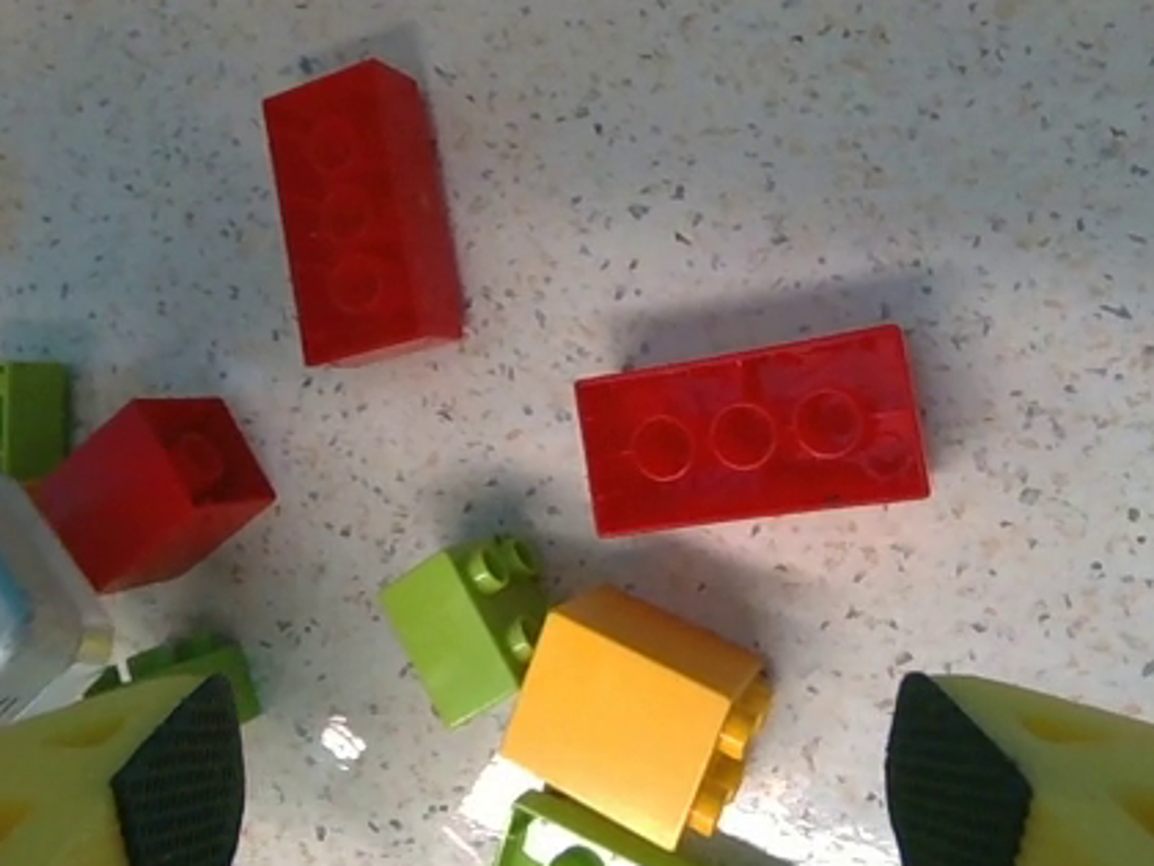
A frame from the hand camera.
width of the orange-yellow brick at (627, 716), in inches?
2.0
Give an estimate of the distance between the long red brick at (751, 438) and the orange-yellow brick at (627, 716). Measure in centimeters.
5.7
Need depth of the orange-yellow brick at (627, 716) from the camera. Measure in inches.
7.9
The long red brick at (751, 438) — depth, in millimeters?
203
